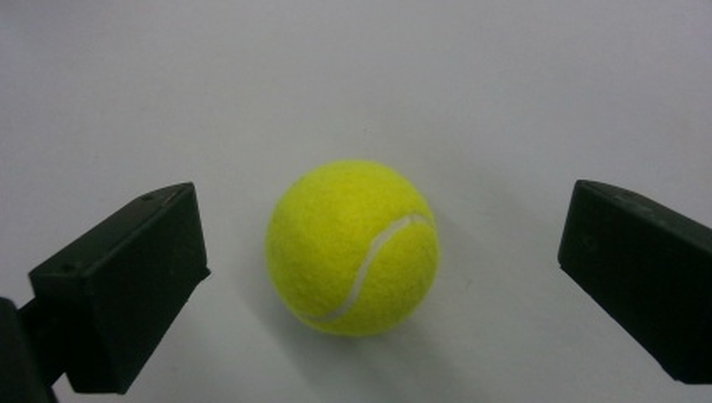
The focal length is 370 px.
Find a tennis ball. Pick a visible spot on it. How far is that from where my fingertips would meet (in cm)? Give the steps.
Where the fingertips would meet: pixel (384, 222), depth ≈ 11.2 cm
Tennis ball: pixel (351, 240), depth ≈ 11.6 cm
Forward = object depth - fingertip depth = 11.6 - 11.2 = 0.4 cm
Right of the fingertips ≈ -1.0 cm
Down from the fingertips ≈ 0.6 cm
Distance = sqrt(forward^2 + right^2 + down^2) = sqrt(0.4^2 + (-1.0)^2 + 0.6^2) = 1.2 cm
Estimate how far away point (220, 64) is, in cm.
23.6
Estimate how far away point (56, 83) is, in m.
0.223
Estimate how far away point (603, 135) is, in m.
0.216
